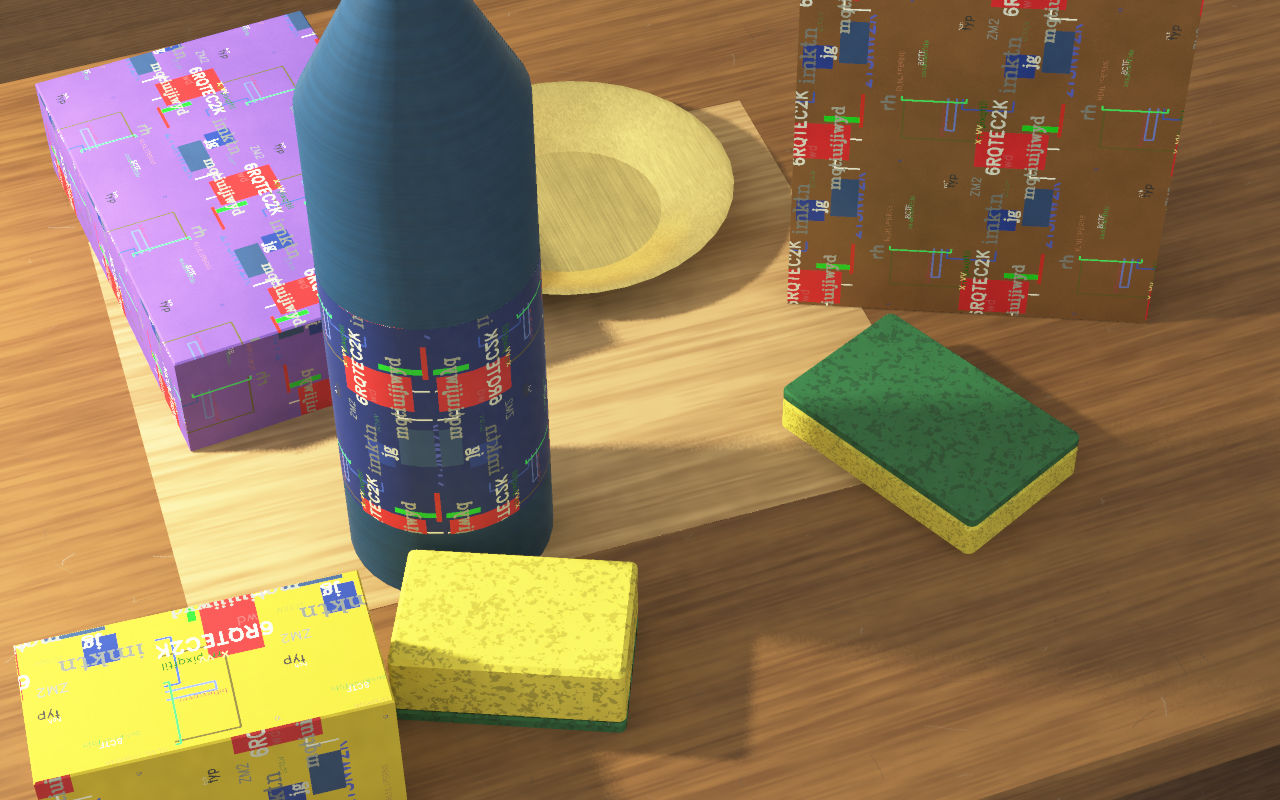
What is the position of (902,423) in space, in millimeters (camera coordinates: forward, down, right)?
(1095, 10, 114)

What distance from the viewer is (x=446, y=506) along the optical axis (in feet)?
3.339

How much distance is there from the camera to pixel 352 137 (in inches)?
35.23

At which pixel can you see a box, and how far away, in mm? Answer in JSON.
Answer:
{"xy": [202, 219], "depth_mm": 1149}

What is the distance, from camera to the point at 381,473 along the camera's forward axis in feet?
3.322

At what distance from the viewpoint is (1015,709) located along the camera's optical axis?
3.325ft

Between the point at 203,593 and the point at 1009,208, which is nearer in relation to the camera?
the point at 203,593

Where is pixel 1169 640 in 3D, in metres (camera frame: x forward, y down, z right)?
(1.038, 0.099, 0.219)

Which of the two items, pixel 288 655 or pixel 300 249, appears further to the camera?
pixel 300 249

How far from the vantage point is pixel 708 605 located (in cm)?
105.4

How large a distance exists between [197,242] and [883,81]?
31.7cm

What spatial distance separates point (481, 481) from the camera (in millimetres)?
1013

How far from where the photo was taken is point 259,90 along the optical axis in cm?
121.7

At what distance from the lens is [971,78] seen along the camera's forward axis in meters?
1.083

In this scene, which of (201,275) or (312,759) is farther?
(201,275)

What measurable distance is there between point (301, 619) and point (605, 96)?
0.411m

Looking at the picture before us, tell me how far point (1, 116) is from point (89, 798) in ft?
1.625

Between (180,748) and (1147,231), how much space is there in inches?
19.58
